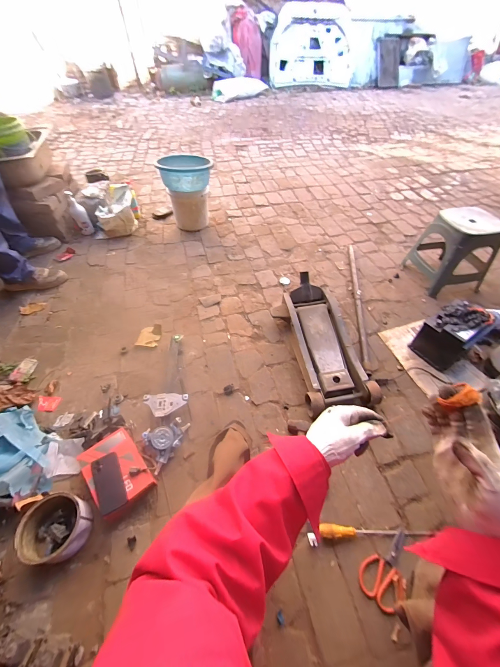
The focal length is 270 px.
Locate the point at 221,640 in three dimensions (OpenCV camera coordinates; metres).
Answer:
(-0.025, 0.275, 0.241)

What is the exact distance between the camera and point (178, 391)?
39.99 inches

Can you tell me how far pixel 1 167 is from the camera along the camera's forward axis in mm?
1291

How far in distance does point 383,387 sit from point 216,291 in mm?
899

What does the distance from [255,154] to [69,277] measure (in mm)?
1984

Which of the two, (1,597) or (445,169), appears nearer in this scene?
(1,597)

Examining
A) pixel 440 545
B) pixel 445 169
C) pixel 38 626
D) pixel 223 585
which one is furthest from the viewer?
pixel 445 169

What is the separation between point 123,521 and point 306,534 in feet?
1.74

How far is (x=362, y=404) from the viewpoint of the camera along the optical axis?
1.04 metres

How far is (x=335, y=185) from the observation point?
6.750 feet

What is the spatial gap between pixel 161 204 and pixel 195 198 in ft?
1.54

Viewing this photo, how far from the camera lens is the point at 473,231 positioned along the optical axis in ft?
3.63

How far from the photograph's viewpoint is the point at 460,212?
1221mm

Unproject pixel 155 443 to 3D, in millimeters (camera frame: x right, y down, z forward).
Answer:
(-304, 354, 867)

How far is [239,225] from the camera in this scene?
1.80m

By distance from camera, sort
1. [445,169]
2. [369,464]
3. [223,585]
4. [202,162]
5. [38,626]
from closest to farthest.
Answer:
[223,585] → [38,626] → [369,464] → [202,162] → [445,169]

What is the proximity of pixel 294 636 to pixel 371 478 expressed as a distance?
445mm

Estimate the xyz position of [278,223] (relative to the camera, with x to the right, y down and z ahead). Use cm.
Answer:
(18.8, -72.1, 177.3)

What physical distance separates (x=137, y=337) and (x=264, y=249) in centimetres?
88.9

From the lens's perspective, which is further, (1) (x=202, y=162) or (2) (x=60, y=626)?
(1) (x=202, y=162)

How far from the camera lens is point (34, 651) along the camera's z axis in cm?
58.6

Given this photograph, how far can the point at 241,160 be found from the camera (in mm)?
2442
